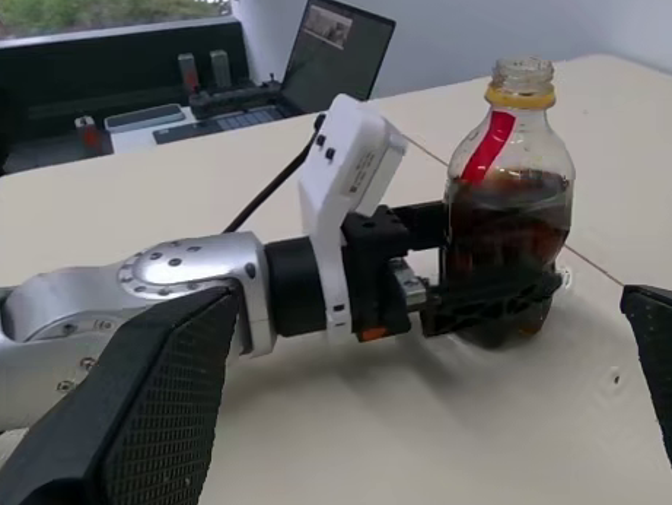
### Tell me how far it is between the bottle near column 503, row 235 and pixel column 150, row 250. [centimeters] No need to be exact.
The direct distance between the bottle near column 503, row 235 and pixel column 150, row 250 works out to 16 centimeters.

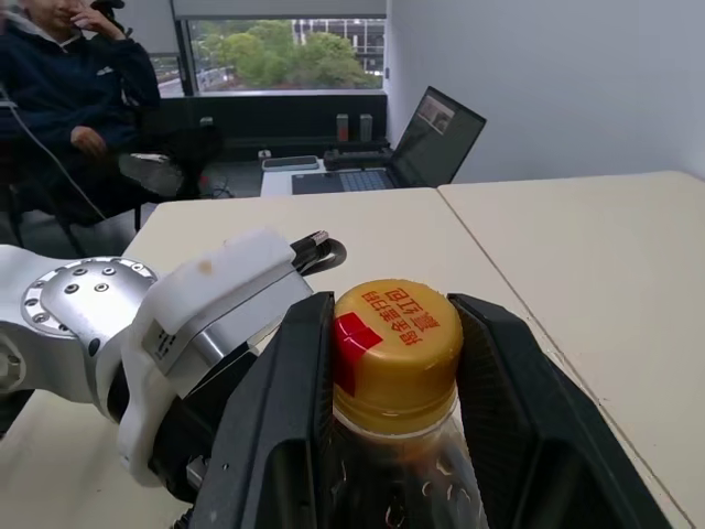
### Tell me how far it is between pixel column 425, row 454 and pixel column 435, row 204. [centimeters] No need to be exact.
The direct distance between pixel column 425, row 454 and pixel column 435, row 204 works out to 48 centimeters.

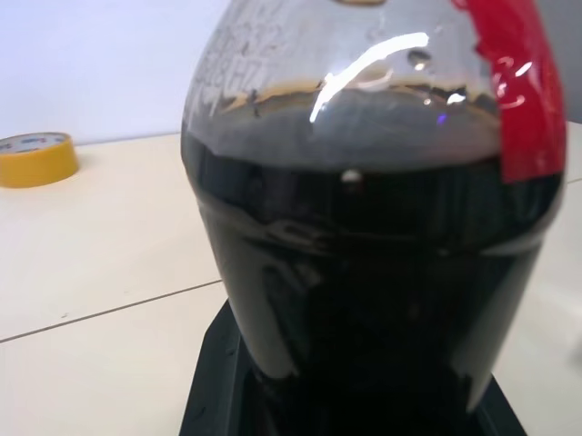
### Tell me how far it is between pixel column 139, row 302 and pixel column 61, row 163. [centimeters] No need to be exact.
The direct distance between pixel column 139, row 302 and pixel column 61, row 163 works out to 27 centimeters.

